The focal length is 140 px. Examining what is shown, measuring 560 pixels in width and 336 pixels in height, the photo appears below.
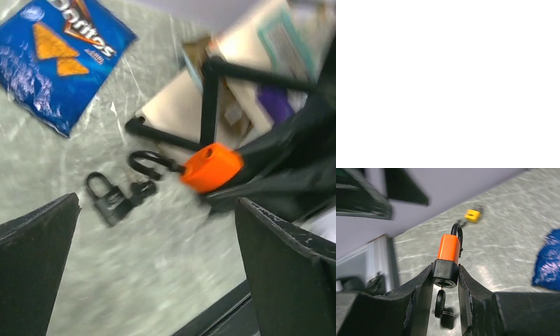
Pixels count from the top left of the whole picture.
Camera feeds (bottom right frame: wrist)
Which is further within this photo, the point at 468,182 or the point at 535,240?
the point at 468,182

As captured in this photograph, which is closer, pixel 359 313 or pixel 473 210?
pixel 359 313

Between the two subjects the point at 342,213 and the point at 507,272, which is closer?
the point at 342,213

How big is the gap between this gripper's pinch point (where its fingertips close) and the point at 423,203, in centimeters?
11.6

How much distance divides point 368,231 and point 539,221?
640 mm

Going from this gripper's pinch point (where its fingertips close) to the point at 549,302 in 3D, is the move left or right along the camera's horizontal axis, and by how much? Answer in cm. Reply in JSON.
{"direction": "right", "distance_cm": 3.2}

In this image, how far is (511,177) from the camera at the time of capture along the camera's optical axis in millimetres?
590

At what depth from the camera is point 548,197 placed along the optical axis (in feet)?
1.525

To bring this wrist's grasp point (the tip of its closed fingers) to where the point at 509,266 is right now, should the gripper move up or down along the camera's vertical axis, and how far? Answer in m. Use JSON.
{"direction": "down", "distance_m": 0.024}

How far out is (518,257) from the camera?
0.398m

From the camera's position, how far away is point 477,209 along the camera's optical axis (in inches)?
20.85

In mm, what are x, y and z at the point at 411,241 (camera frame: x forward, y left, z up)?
(550, 155, 40)

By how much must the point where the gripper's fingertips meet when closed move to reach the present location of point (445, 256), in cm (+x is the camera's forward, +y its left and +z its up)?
(-3.1, -0.1, 1.4)

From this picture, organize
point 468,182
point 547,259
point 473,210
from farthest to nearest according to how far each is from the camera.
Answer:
point 468,182 → point 473,210 → point 547,259

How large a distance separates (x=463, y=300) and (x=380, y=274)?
1.810 feet

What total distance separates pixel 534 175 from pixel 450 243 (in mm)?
597

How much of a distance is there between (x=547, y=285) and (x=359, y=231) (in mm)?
666

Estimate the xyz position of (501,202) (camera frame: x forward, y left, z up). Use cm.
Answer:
(51.3, -19.2, 18.2)

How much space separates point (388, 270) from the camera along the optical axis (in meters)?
0.512

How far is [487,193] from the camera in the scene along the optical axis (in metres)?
0.555

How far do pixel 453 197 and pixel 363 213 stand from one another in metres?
0.500

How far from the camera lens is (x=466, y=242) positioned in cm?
47.3

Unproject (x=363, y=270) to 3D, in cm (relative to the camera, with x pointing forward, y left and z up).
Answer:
(54.4, 34.9, -7.9)

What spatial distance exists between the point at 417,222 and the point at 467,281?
566mm

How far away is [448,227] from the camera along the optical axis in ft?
1.732

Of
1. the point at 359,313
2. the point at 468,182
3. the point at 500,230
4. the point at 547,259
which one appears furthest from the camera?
the point at 468,182

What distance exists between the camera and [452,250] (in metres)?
0.121
